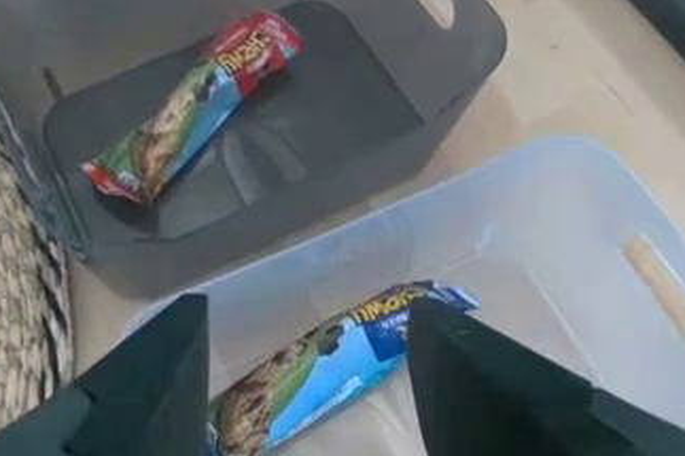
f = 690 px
In pixel coordinates, is x of the blue bar at pixel (340, 365) minus x of the red bar at pixel (191, 98) negative or positive? Return JSON.
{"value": "positive"}

If I tell you to grab whichever is farther left in the image, which do you take, the red bar at pixel (191, 98) or the blue bar at pixel (340, 365)? Return JSON.
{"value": "the red bar"}

